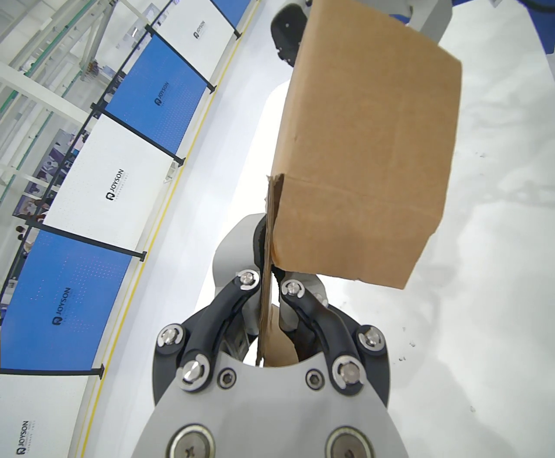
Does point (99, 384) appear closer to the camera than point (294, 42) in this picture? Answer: No
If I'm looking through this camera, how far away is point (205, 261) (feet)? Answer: 5.4 ft
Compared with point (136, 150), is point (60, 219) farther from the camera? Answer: No
